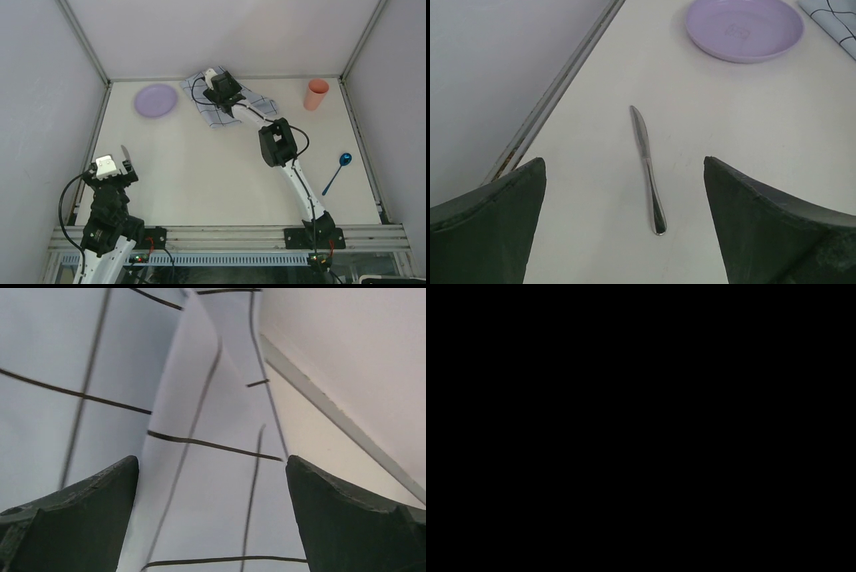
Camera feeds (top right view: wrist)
Question: Do you know how far the fingertips are from the knife at (x=647, y=163)? Reply in plain English.
Answer: Close to 21.5 cm.

